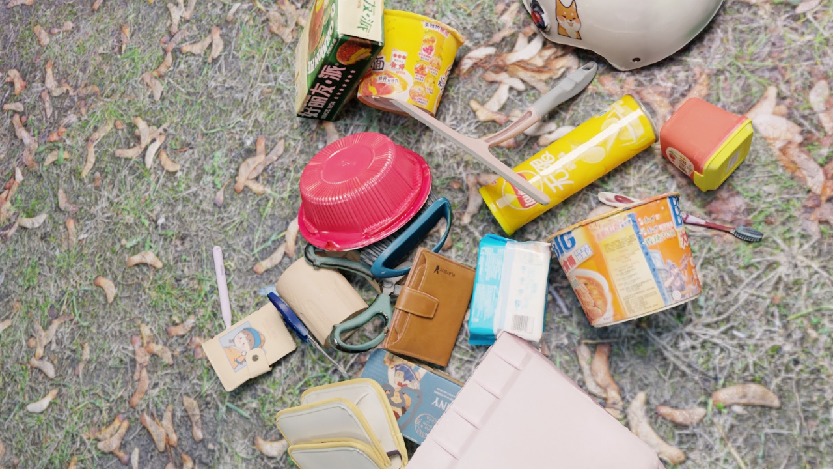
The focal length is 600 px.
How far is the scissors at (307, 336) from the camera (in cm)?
78.6
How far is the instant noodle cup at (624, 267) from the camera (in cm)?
65.9
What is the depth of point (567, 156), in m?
0.70
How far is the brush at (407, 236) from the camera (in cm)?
77.4
